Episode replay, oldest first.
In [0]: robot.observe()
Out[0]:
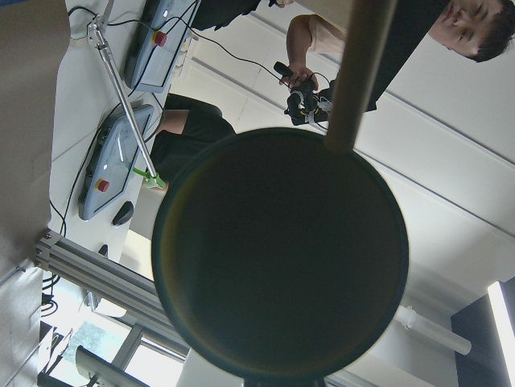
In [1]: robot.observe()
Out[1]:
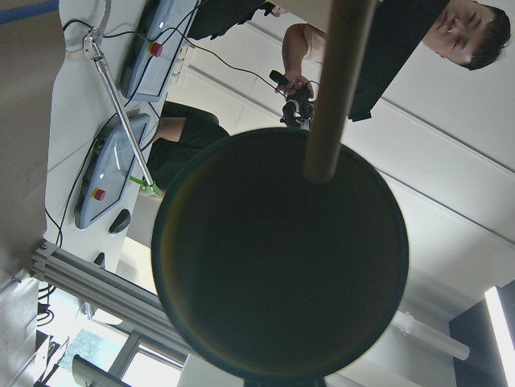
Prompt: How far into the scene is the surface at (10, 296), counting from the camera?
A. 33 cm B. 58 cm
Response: B

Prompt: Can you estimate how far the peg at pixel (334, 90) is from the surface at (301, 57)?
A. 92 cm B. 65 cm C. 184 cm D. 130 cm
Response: D

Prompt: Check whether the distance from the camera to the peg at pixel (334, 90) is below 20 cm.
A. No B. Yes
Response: B

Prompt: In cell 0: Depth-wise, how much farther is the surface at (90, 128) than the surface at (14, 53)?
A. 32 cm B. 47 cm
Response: B

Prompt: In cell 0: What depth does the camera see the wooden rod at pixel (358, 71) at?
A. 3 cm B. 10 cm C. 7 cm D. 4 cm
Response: B

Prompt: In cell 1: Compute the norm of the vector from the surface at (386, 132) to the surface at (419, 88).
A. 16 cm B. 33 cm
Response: B

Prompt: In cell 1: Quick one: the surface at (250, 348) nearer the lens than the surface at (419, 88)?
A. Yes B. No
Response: A

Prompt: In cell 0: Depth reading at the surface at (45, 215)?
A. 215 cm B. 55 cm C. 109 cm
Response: B

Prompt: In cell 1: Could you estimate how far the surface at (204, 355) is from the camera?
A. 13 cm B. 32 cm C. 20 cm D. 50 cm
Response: A

